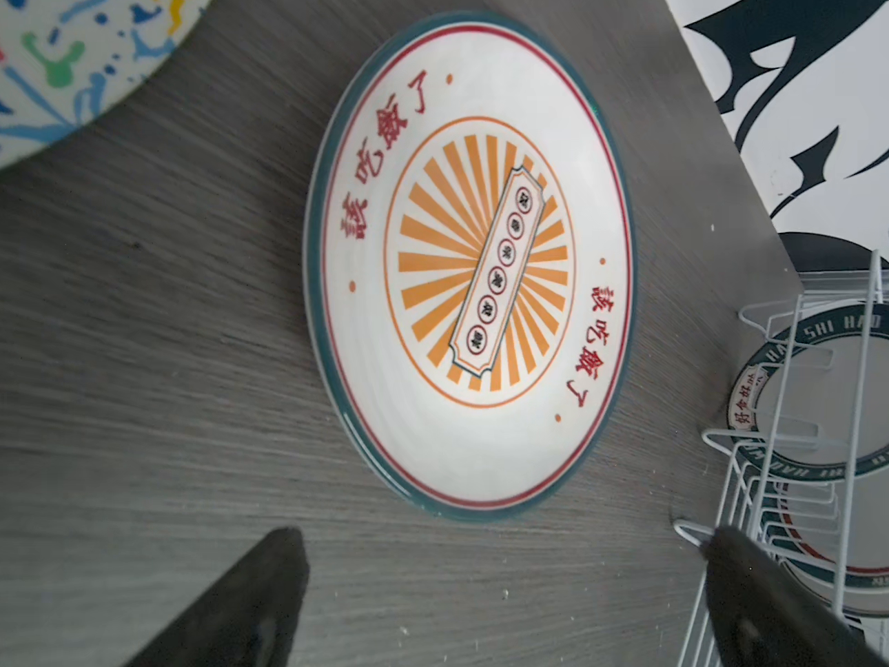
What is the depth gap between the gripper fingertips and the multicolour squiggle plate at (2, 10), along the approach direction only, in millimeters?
58 mm along the approach axis.
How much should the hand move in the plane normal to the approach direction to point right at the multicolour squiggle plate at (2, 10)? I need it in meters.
You'd move 0.109 m to the left and 0.094 m up.
